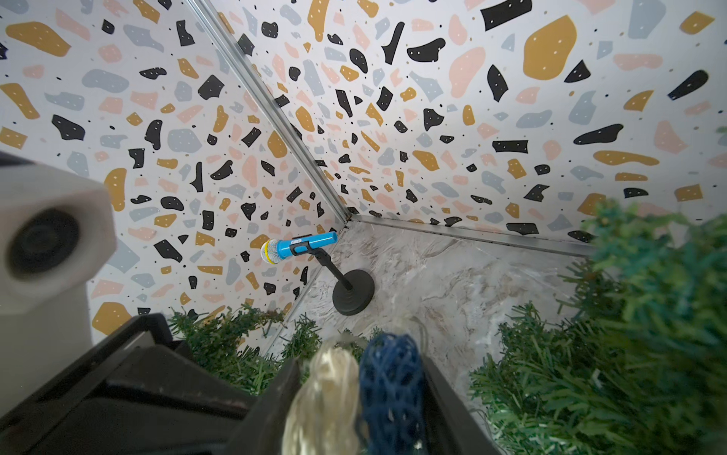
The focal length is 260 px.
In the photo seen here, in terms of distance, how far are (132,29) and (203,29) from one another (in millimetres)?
126

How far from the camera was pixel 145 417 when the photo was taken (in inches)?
3.21

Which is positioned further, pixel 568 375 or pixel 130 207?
pixel 130 207

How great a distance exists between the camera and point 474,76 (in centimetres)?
38.5

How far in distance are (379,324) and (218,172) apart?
0.499 m

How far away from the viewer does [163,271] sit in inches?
21.63

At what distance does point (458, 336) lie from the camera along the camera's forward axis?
0.474m

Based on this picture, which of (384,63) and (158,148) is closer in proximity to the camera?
(384,63)

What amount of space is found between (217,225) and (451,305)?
22.10 inches

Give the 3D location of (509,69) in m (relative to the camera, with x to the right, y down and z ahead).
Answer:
(0.201, -0.204, 0.356)

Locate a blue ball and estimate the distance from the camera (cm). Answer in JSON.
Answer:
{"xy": [390, 390], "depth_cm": 8.0}

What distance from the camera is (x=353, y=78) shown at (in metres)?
0.492

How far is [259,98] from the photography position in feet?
2.064

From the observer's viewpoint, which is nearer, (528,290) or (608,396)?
(608,396)

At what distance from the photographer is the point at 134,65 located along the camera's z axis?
1.564 ft

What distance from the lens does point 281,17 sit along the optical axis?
469 millimetres

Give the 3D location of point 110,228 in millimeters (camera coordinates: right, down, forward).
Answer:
(-81, 0, 81)

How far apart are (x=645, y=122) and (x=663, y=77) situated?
0.052 meters

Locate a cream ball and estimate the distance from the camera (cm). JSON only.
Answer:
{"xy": [330, 395], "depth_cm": 8.5}
